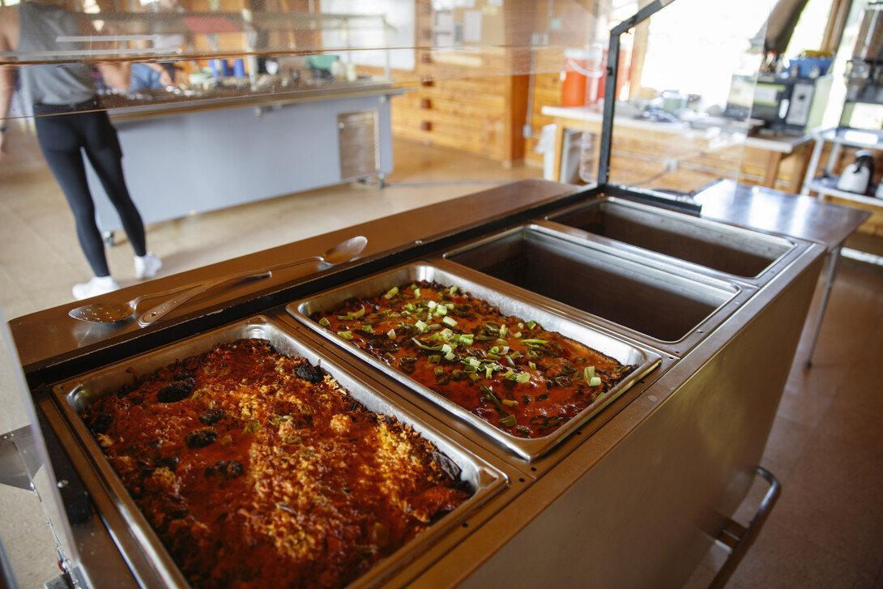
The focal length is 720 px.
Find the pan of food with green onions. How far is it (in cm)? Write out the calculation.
Pixel: (480, 353)
Edges: (292, 303), (618, 395)
Size in the image = sqrt((618 - 292)^2 + (395 - 303)^2) = 339 px
Actual size: about 48.0 cm
Depth = focal length * actual size / size in the image = 720 * 48.0 / 339 = 101.9 cm
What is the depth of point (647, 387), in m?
0.919
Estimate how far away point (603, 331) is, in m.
1.024
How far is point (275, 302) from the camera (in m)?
1.066
